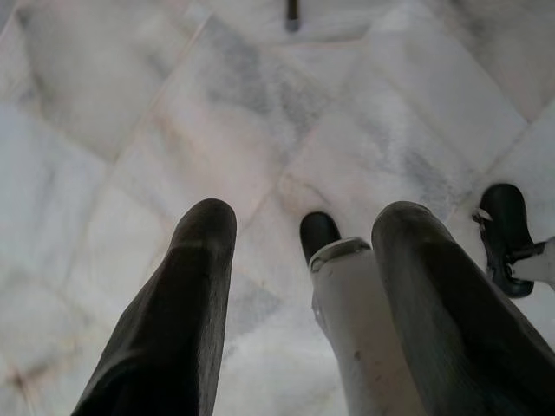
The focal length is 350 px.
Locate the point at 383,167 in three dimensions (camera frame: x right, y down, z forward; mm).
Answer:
(188, -71, 620)

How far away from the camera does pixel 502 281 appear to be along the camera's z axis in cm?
57.1

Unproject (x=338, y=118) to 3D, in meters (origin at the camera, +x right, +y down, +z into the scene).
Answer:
(0.107, -0.158, 0.618)

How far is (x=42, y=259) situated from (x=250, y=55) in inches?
22.43

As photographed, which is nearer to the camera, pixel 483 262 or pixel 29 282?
pixel 483 262

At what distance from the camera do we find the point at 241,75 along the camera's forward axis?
0.625 meters

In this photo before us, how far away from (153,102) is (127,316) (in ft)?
2.071

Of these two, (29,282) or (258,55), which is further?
(29,282)

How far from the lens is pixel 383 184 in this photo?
623mm

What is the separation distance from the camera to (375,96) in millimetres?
609

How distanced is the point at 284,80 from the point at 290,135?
98mm

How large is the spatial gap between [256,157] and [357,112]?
0.644 feet

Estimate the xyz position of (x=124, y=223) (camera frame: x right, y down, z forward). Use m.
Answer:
(-0.293, 0.030, 0.672)

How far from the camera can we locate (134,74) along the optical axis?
0.643 m

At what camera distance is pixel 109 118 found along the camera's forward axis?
0.655m

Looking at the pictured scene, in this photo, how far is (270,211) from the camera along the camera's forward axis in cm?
64.3

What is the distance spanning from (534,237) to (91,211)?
81.5 centimetres

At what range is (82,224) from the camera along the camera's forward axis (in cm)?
68.2

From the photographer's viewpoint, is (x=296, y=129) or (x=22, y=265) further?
(x=22, y=265)

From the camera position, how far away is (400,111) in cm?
60.9

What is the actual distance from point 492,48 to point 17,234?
94.8 cm
